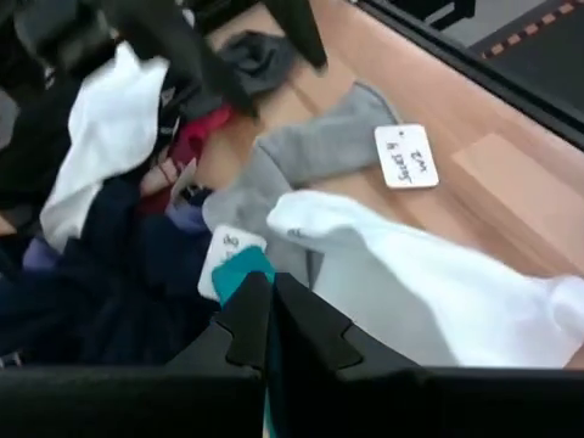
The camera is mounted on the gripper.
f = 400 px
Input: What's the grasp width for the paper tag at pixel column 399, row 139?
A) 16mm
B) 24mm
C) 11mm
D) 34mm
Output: D)
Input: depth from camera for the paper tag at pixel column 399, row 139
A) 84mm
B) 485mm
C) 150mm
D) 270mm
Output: D)
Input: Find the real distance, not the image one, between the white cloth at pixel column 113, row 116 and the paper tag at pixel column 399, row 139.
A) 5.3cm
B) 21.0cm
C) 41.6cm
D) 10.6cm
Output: B)
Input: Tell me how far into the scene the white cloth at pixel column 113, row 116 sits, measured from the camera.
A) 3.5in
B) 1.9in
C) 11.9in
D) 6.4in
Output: C)
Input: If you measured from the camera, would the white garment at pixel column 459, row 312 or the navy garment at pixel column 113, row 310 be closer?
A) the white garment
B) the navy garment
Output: A)
